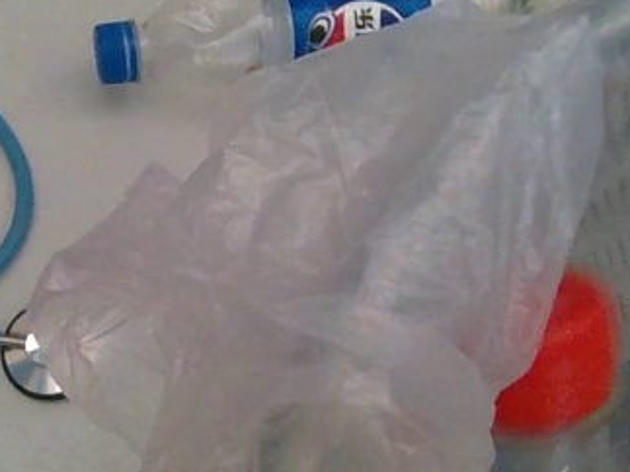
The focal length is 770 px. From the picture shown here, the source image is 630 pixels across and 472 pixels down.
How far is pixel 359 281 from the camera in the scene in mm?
82

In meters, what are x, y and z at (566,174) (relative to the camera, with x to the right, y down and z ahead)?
(0.032, -0.008, 0.104)

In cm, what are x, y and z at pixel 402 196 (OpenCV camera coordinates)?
(1.0, -0.5, 9.1)

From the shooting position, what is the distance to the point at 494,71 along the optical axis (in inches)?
3.94

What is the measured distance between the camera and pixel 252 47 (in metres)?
0.38

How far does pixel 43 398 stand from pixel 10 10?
0.22 metres

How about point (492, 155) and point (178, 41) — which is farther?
point (178, 41)

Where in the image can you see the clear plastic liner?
(363, 307)

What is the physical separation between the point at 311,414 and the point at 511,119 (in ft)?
0.16

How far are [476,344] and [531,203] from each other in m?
0.02

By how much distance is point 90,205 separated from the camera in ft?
1.22

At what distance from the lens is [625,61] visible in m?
0.12

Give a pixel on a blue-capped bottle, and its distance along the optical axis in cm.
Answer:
(256, 18), 38.0 cm

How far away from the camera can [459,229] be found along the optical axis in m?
0.09

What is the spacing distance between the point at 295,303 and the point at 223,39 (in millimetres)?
315

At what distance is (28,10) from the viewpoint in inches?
16.20

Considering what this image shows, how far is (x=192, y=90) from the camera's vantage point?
41.6 cm

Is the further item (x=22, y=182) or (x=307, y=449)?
(x=22, y=182)
